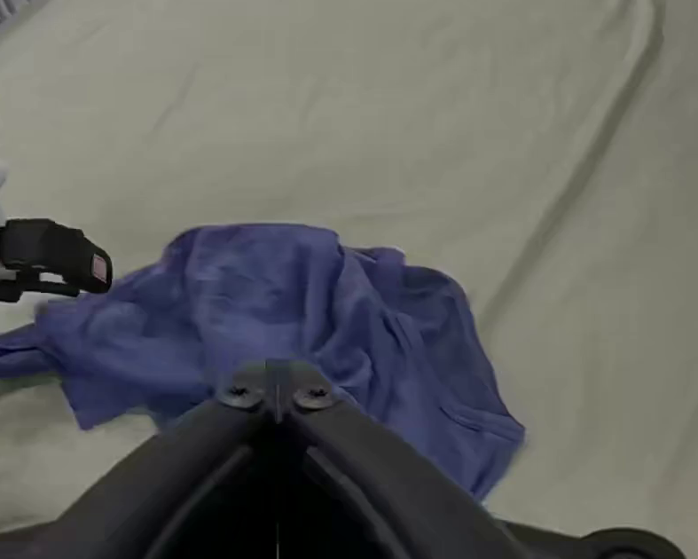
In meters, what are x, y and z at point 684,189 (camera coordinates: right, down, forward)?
(0.319, -0.063, 0.412)

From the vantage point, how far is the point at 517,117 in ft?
1.665

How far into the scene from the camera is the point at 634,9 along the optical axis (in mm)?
613

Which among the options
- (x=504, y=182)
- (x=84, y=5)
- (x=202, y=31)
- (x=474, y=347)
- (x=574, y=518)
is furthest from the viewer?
(x=84, y=5)

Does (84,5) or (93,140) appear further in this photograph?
(84,5)

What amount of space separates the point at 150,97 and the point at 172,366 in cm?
46.4

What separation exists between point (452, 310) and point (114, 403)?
264mm

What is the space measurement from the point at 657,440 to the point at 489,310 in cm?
15.9

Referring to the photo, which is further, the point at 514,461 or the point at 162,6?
the point at 162,6

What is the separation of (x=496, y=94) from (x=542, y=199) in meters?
0.170

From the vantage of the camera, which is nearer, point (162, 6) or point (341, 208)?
point (341, 208)

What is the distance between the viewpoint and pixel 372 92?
0.574 meters

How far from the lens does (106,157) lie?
571 millimetres

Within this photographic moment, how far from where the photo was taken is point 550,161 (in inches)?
18.14

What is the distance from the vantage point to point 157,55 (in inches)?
28.86

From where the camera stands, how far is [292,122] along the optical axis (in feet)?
1.839

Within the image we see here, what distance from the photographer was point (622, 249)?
1.281 ft

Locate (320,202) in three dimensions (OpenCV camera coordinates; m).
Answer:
(-0.027, -0.072, 0.475)

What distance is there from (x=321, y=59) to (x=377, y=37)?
9.1 centimetres

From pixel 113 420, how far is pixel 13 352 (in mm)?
116

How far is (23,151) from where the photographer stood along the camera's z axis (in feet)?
2.015

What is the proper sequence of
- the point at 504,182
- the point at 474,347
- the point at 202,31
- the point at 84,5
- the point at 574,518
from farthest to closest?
the point at 84,5 → the point at 202,31 → the point at 504,182 → the point at 474,347 → the point at 574,518

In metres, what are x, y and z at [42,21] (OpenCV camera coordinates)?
(-0.789, -0.630, 1.003)
